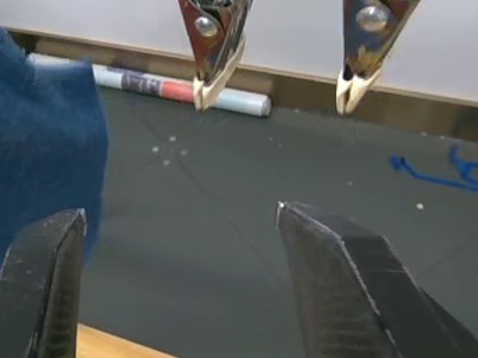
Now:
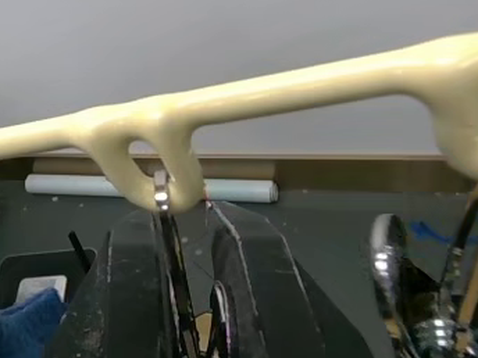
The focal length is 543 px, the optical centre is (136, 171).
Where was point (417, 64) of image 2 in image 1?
moved
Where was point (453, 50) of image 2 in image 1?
out of view
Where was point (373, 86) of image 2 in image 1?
out of view
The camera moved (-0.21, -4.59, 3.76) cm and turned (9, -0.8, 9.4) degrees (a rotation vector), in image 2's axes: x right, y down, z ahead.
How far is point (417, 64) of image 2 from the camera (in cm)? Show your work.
Match in image 1: it moved, so can't triangulate
Estimated depth ≈ 7.1 cm
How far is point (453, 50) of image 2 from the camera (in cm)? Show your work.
Match in image 1: out of view, so can't triangulate
Estimated depth ≈ 7.1 cm
